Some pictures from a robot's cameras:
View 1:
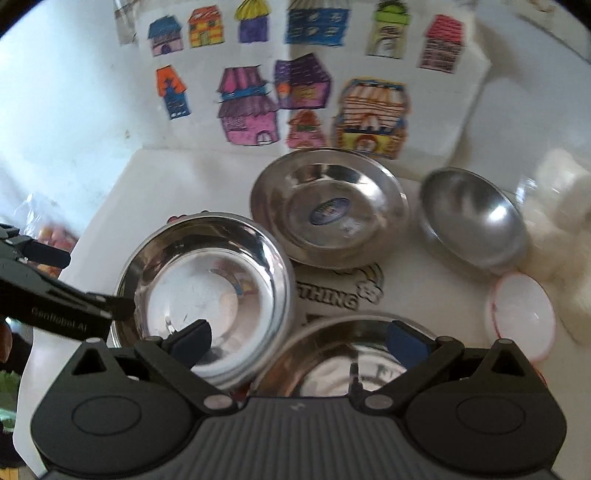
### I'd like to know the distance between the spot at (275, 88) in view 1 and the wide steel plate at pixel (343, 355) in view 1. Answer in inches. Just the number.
10.8

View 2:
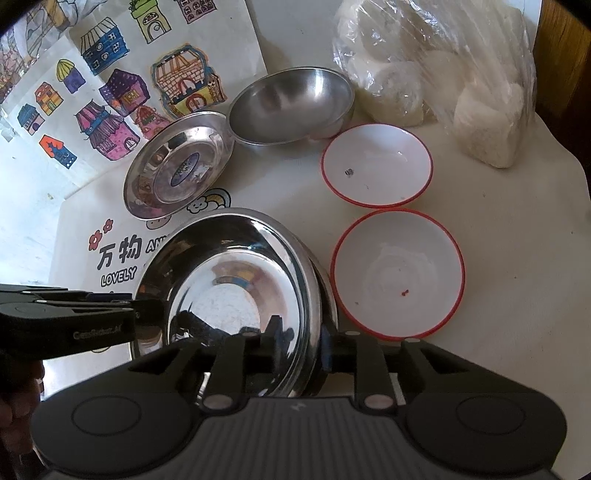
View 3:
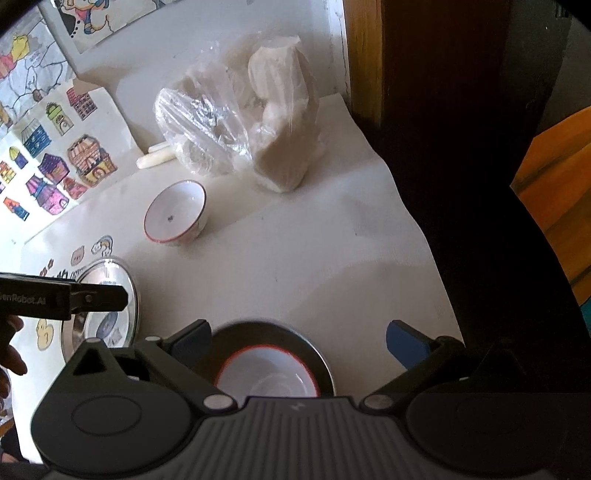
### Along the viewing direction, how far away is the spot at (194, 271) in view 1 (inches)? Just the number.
9.5

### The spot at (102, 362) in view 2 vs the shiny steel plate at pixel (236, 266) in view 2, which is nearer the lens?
shiny steel plate at pixel (236, 266) in view 2

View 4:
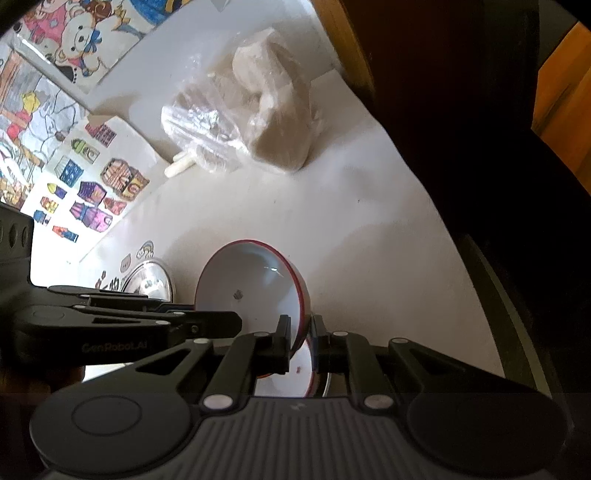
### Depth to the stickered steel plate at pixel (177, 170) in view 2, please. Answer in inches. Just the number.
12.3

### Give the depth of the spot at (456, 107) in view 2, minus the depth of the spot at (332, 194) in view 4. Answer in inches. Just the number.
-4.1

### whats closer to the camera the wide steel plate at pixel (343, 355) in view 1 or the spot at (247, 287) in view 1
wide steel plate at pixel (343, 355) in view 1

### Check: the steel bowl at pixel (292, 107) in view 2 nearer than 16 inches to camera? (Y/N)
Y

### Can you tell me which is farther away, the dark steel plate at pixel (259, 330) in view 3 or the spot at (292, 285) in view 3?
spot at (292, 285) in view 3

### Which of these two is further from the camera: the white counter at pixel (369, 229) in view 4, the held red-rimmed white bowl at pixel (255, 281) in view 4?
white counter

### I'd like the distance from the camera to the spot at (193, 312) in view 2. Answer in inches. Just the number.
7.2

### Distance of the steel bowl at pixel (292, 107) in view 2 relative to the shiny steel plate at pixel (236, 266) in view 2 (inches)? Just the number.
7.8

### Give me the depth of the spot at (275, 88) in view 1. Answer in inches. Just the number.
9.9

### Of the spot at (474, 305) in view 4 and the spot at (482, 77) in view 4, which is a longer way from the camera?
spot at (482, 77) in view 4

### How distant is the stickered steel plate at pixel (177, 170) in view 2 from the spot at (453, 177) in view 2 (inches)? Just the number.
13.0

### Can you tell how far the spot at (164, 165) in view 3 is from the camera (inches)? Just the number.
15.7

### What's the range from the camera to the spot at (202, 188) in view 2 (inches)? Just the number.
11.3

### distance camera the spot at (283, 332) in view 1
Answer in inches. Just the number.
7.9

